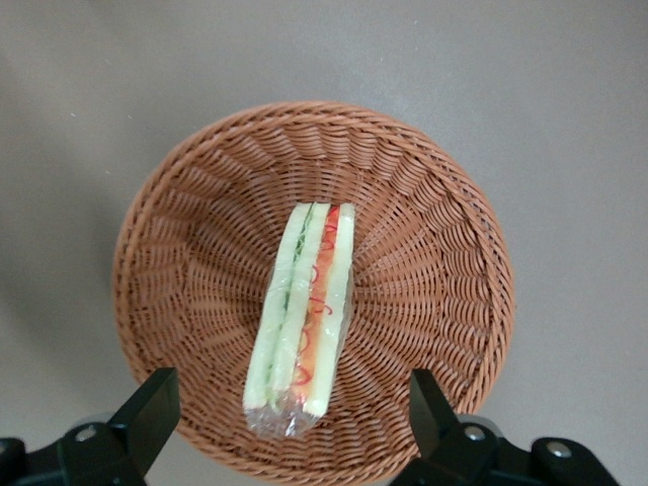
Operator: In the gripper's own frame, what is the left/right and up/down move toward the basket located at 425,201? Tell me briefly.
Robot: Shift 8.7 cm to the right and 6.4 cm up.
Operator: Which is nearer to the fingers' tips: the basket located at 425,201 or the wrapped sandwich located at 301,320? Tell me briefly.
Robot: Go with the wrapped sandwich.
